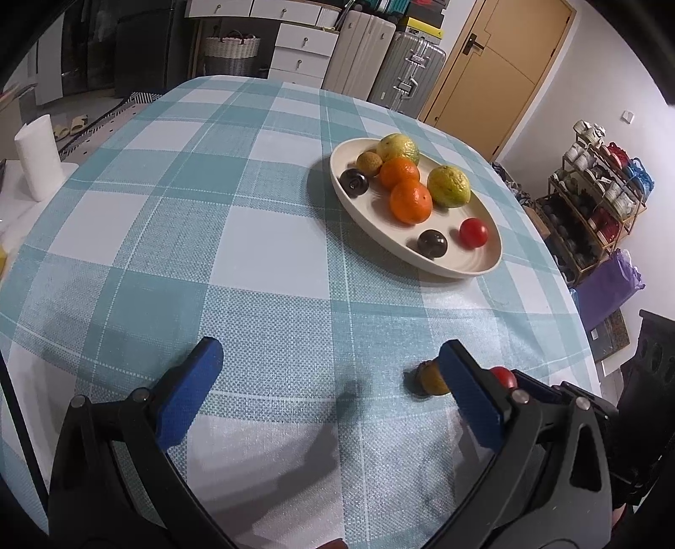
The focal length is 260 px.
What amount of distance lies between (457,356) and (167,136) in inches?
13.01

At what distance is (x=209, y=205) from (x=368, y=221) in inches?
4.84

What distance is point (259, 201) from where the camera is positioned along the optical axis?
0.202 metres

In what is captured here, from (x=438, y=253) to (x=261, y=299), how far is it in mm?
145

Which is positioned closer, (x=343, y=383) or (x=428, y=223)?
(x=343, y=383)

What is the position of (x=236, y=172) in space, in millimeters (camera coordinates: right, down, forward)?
(-87, -85, 217)

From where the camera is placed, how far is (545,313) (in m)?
0.238

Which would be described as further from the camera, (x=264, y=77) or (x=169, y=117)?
(x=264, y=77)

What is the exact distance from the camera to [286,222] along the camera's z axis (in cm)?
19.6

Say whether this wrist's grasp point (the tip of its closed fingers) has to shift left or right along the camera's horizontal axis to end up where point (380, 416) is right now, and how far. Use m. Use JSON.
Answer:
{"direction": "right", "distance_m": 0.029}

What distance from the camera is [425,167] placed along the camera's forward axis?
0.305m

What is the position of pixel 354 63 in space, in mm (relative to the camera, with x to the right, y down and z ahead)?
(139, -1198, 1201)

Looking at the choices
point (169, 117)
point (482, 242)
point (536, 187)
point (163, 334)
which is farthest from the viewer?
point (536, 187)

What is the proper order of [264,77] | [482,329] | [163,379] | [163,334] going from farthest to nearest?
1. [264,77]
2. [482,329]
3. [163,334]
4. [163,379]

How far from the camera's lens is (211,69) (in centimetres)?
116.8

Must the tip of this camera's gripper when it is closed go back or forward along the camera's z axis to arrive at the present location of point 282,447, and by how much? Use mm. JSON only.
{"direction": "back", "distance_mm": 26}

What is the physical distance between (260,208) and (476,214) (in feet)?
0.808

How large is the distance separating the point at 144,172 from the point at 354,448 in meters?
0.273

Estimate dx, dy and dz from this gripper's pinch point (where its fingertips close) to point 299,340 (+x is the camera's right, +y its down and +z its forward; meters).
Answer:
(-0.018, 0.009, 0.013)

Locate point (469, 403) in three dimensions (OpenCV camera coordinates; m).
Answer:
(0.053, 0.053, 0.079)

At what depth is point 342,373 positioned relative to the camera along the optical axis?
5.47 inches

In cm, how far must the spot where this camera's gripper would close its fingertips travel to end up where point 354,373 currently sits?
3.3

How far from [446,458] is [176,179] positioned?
297 mm

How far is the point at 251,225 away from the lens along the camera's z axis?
185 mm

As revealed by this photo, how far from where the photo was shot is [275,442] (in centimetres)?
10.5

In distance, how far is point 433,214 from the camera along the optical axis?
0.263 m

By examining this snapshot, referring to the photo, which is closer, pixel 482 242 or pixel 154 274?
pixel 154 274
